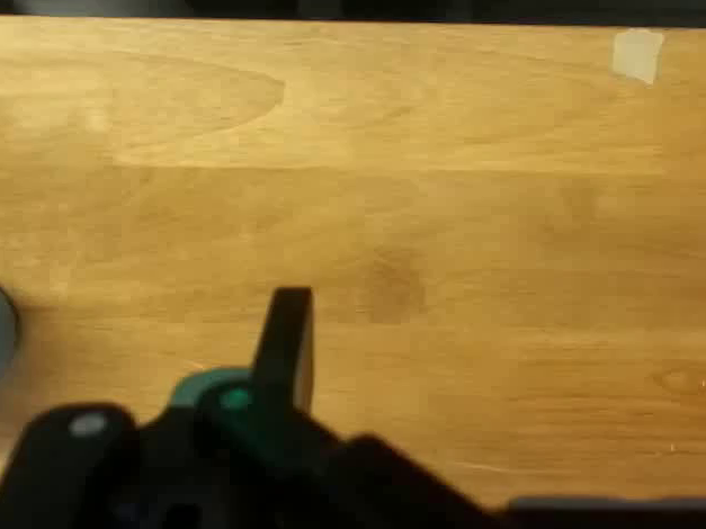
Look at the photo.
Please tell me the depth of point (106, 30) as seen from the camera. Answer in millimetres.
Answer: 396 millimetres.
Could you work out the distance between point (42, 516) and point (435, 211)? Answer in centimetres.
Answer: 32.3 centimetres.
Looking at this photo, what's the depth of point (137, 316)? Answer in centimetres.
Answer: 41.1 centimetres.
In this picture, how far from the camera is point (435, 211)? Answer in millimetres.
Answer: 402 millimetres.
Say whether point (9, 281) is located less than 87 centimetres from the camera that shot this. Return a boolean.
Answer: True
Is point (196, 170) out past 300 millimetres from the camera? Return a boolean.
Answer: True
